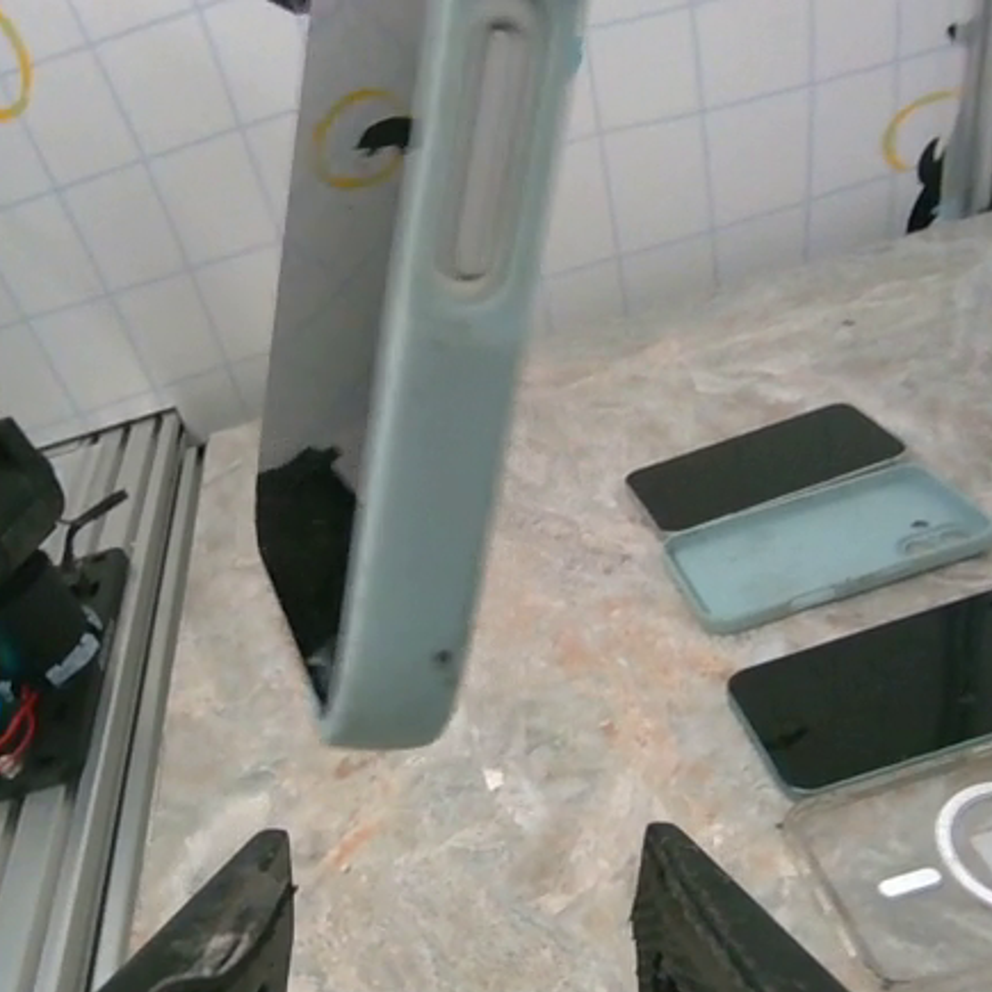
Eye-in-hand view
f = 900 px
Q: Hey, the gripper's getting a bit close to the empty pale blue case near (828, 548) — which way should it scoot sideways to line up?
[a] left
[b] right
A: [b] right
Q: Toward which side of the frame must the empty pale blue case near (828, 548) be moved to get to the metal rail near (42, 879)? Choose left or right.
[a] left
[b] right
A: [a] left
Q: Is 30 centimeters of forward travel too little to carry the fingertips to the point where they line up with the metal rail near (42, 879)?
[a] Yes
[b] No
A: [b] No
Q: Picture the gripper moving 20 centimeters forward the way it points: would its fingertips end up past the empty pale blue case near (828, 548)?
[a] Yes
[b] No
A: [b] No
